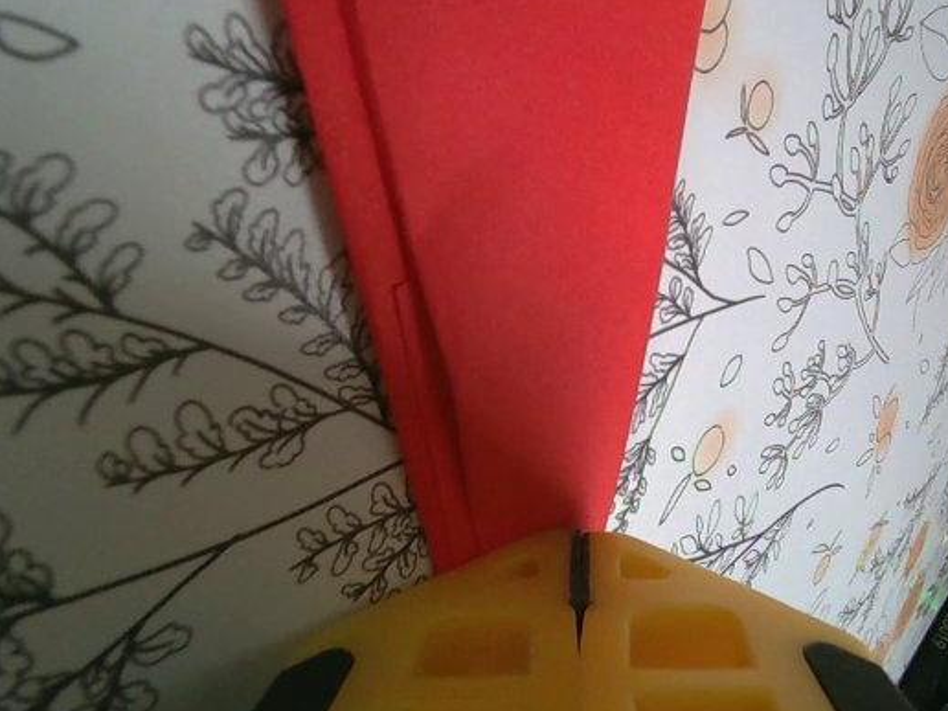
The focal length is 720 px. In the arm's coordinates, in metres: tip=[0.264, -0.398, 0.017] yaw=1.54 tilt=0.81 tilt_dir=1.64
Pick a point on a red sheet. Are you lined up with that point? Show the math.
Red sheet: pixel (493, 15)
Spot straight below the gripper: (562, 558)
Error right in the picture: about -0.011 m
Error up in the picture: about 0.068 m
Picture right, in the arm's axes = (cos(yaw), sin(yaw)) = (cos(1.54), sin(1.54)) = (0.031, 1.000)
Picture up, in the arm's axes = (-sin(yaw), cos(yaw)) = (-1.000, 0.031)
Move = error right * picture right + error up * picture up = -0.011 * (0.031, 1.000) + 0.068 * (-1.000, 0.031) = (-0.068, -0.009) m
Target = tip + move = (0.264, -0.398) + (-0.068, -0.009) = (0.196, -0.407) m
Distance to move = sqrt((-0.068)^2 + (-0.009)^2) = 0.069 m
Lined up (within 0.02 m)? 0.069 >= 0.02, so no
